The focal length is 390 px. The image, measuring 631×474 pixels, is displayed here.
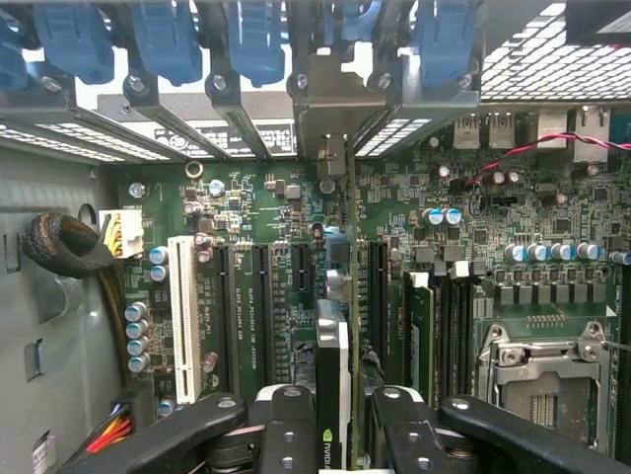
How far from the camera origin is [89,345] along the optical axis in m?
0.18

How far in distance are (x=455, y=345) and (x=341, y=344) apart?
10.4 cm

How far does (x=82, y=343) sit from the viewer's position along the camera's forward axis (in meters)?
0.18

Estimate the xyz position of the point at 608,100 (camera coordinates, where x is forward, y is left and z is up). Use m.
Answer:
(0.173, -0.132, 0.063)

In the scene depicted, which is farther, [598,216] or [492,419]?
[598,216]

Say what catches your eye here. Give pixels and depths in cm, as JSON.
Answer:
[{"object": "green motherboard", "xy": [297, 217], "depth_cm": 20.7}, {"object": "gpu", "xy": [335, 384], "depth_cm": 13.2}]

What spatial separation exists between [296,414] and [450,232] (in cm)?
14.6

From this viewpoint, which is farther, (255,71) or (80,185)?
(80,185)

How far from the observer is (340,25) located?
0.09 m

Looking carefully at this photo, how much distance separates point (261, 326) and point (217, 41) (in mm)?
152

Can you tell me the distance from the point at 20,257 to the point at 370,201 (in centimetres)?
15.6

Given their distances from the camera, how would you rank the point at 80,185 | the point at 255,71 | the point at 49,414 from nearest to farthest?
the point at 255,71 → the point at 49,414 → the point at 80,185

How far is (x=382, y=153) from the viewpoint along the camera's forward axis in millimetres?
189

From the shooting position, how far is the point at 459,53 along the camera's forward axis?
0.281ft

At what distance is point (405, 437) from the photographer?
84 millimetres

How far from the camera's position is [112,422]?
182 millimetres

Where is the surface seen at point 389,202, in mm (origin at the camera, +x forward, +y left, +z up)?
(208, -40, 21)

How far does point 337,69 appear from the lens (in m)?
0.10
